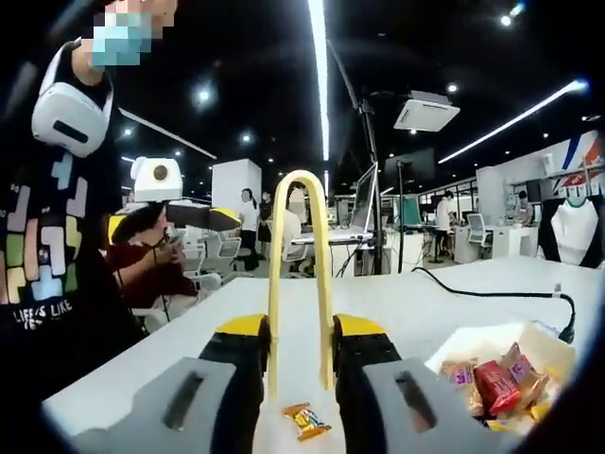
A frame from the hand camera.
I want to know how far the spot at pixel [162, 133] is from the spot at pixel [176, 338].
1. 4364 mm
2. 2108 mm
1. 4364 mm
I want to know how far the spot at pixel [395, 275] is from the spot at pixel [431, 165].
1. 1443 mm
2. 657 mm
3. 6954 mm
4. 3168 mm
1. 1443 mm
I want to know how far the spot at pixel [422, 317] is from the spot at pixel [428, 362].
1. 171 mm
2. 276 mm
1. 171 mm
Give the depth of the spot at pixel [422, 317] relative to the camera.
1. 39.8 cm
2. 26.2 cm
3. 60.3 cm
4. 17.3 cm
2. 26.2 cm
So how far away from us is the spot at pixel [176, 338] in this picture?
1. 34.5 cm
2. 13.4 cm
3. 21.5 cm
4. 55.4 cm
3. 21.5 cm
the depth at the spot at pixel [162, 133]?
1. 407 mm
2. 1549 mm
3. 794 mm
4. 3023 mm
4. 3023 mm
